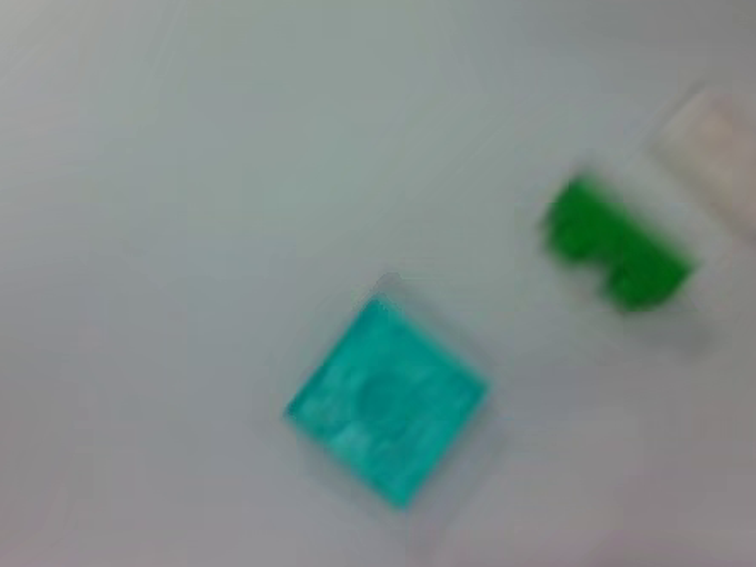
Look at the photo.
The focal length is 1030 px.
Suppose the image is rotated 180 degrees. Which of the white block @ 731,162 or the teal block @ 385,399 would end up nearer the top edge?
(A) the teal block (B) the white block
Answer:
(A)
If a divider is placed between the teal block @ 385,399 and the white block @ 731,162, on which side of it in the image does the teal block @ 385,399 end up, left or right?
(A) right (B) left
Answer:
(B)
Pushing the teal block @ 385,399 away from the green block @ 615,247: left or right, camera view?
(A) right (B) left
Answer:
(B)
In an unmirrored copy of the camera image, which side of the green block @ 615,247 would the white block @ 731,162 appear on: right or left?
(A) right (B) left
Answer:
(A)
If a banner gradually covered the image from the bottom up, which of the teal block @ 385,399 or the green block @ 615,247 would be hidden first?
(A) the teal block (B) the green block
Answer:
(A)
